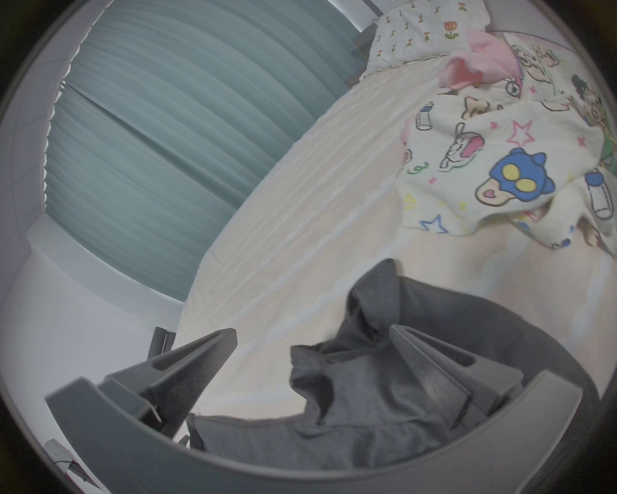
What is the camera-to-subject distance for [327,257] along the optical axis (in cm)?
20.5

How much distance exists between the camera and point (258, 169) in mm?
1164

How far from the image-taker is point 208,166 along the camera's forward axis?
1.055 meters

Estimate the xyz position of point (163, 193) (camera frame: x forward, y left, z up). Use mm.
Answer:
(1084, 1205, 446)

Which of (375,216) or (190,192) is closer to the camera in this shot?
(375,216)

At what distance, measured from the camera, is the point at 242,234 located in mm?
578

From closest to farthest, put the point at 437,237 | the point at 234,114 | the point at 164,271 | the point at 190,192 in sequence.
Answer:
1. the point at 437,237
2. the point at 234,114
3. the point at 190,192
4. the point at 164,271

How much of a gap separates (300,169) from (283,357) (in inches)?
18.69

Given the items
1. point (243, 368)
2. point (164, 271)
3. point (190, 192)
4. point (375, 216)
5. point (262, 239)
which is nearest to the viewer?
point (375, 216)

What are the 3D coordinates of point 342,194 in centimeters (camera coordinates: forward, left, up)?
(24.9, -5.4, 8.2)

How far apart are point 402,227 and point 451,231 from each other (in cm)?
4.7

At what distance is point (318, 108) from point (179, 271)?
212.7 centimetres

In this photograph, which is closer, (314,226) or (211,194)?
(314,226)

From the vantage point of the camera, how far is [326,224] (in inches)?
9.47

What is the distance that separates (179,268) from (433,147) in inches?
86.53

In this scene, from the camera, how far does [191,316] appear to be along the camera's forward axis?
2.052 feet

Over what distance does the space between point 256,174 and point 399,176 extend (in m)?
1.235

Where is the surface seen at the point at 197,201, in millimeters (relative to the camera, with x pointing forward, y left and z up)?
(1199, 914, 377)

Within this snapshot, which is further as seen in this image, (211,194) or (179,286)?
(179,286)

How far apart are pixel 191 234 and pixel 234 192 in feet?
2.071

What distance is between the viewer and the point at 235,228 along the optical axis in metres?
0.745

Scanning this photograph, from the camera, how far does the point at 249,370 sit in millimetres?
198

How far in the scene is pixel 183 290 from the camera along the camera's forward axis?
6.047 feet
